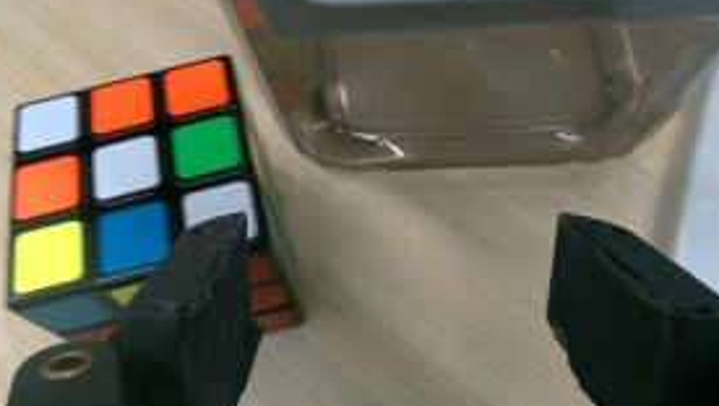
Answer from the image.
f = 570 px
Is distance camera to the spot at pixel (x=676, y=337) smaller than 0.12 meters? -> Yes
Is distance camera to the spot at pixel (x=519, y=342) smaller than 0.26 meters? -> Yes
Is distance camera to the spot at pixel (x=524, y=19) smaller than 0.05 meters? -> No
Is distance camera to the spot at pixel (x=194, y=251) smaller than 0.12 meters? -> Yes
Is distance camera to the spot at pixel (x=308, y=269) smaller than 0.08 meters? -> No
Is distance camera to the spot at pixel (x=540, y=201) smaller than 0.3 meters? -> Yes
